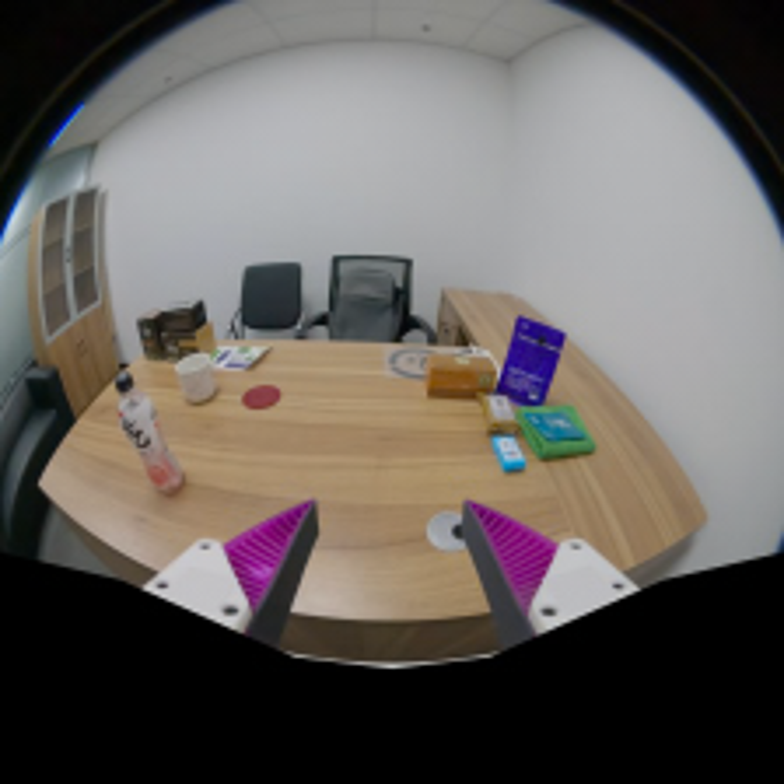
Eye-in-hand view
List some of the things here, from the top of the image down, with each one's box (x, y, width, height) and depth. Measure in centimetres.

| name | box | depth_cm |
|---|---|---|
| black office chair | [301, 256, 137, 87] | 140.0 |
| black office chair | [228, 262, 76, 78] | 160.1 |
| purple box | [497, 315, 70, 91] | 62.6 |
| white mug | [175, 354, 42, 48] | 56.3 |
| orange box | [427, 354, 70, 45] | 64.8 |
| clear plastic bottle | [116, 371, 70, 123] | 31.4 |
| red round coaster | [242, 385, 38, 25] | 63.1 |
| brown snack package | [476, 392, 46, 42] | 59.2 |
| green packet | [514, 406, 81, 52] | 51.3 |
| small blue box | [490, 434, 35, 38] | 49.9 |

